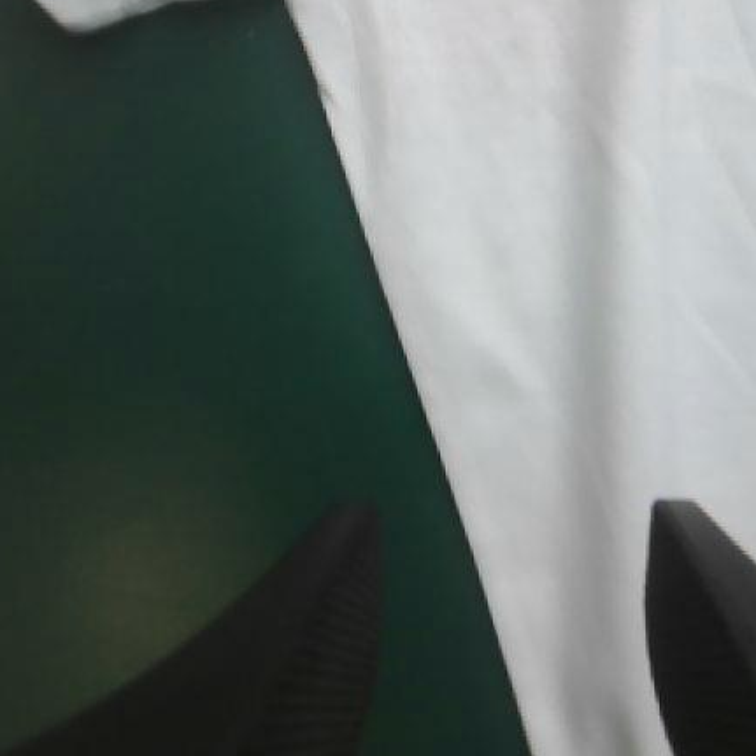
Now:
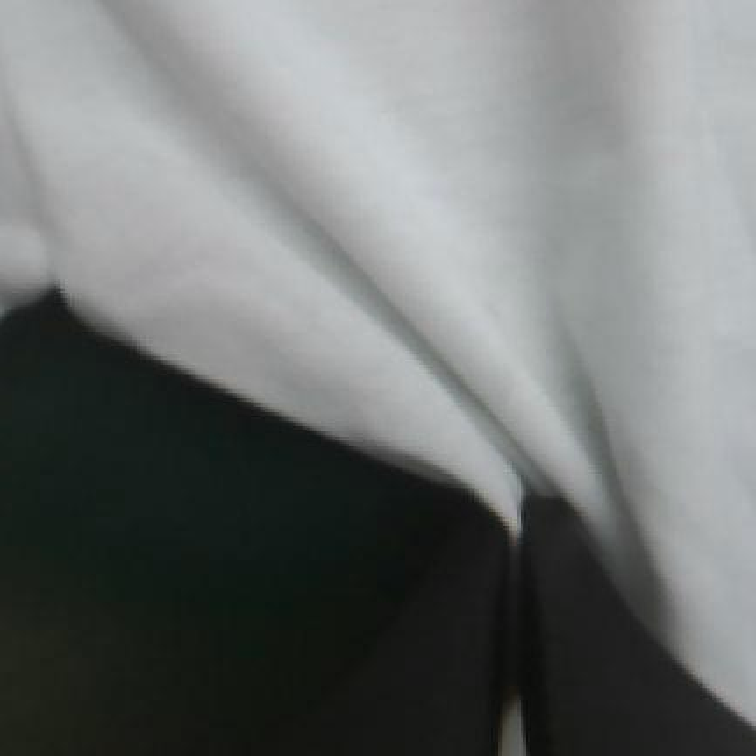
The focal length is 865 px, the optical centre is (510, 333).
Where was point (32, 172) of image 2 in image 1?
out of view
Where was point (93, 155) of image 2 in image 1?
out of view
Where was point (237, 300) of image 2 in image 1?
[482, 9]
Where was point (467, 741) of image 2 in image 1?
on the gripper
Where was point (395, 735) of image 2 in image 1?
on the gripper
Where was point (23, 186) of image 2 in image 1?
out of view
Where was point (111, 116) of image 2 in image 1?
out of view
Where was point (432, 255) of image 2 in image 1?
out of view
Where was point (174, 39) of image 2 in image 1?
out of view
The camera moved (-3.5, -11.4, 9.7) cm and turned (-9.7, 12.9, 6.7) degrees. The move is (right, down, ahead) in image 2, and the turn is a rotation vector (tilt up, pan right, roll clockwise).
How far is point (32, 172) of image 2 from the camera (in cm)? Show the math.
In image 1: out of view, so can't triangulate
Depth ≈ 10.2 cm
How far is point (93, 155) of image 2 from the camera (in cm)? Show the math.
In image 1: out of view, so can't triangulate
Depth ≈ 10.3 cm
